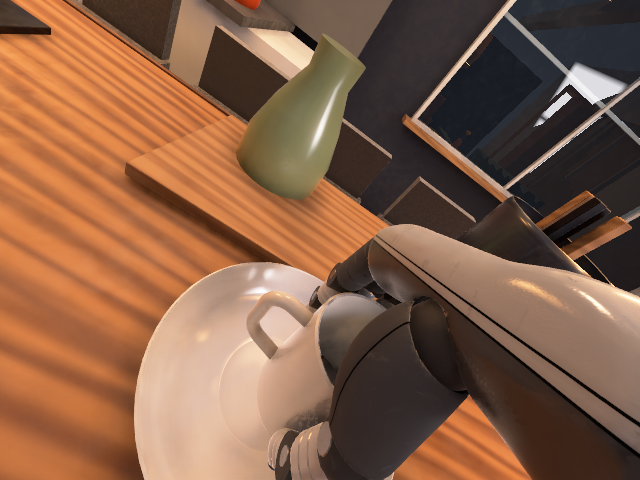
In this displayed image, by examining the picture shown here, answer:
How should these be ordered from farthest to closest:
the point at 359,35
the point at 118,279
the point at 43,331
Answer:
the point at 359,35, the point at 118,279, the point at 43,331

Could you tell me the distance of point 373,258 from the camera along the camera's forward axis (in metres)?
0.155

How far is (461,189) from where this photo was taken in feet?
7.835

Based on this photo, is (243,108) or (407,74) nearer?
(243,108)

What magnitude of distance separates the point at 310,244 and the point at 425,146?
2160mm

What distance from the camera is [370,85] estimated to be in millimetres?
2089

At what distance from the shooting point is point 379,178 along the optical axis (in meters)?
2.486

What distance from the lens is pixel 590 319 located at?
6.3 cm

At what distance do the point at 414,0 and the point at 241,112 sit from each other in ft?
4.941

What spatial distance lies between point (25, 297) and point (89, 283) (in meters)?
0.041

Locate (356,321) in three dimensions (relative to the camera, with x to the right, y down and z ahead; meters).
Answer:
(0.030, 0.068, 0.231)

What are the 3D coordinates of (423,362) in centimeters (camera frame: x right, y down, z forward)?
(3.5, 4.1, 9.3)

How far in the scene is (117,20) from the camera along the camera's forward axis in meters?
1.038

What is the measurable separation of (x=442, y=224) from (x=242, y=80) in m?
1.016

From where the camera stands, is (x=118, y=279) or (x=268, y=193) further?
(x=268, y=193)

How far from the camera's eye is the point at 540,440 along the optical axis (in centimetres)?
6.3

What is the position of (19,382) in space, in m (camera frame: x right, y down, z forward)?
(-0.210, 0.099, 0.193)

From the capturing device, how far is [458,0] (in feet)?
5.668

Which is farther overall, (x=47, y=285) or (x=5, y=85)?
(x=5, y=85)

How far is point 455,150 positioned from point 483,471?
220.9 centimetres

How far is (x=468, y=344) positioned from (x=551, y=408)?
22 mm

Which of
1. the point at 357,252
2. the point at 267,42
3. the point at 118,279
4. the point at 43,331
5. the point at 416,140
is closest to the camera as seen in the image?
the point at 357,252

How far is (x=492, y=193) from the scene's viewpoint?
7.172 feet
